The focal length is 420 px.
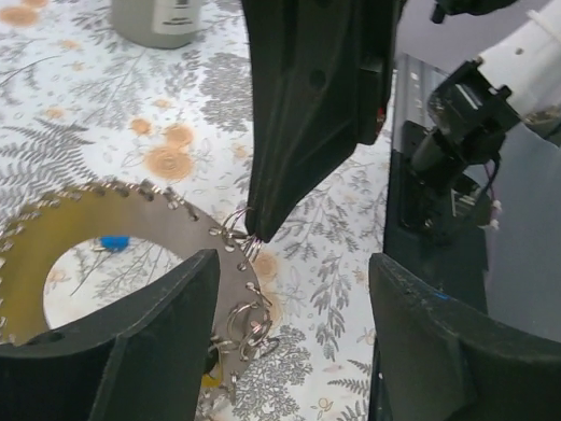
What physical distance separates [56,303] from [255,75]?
233 mm

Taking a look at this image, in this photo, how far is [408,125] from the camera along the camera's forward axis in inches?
23.22

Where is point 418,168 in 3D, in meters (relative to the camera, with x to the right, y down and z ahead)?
(0.168, -0.051, 0.509)

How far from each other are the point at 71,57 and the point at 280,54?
0.385 metres

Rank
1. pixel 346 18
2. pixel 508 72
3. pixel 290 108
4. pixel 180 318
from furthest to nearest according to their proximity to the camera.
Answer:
pixel 508 72 → pixel 290 108 → pixel 346 18 → pixel 180 318

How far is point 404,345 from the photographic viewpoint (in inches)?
3.86

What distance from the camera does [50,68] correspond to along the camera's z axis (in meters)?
0.455

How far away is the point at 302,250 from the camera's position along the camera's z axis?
40.9cm

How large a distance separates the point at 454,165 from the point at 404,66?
0.965 feet

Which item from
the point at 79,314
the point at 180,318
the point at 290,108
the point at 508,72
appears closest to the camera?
the point at 180,318

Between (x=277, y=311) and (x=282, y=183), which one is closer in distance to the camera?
(x=282, y=183)

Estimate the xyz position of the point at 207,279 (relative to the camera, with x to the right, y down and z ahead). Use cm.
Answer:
(-2.2, 2.1, 13.2)

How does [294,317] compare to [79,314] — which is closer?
[79,314]

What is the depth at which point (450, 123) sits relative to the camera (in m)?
0.434

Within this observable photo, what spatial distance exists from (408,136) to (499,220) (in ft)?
0.528

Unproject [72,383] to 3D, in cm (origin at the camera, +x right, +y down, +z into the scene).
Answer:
(-2.6, 2.2, 5.4)

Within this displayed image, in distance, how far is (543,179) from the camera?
2.055 ft

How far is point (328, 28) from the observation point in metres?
0.173

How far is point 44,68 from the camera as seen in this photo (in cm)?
45.3

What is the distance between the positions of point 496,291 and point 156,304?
17.86 inches

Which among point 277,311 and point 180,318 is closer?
point 180,318

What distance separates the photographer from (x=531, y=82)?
0.391m

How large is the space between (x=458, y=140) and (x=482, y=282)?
0.520 ft
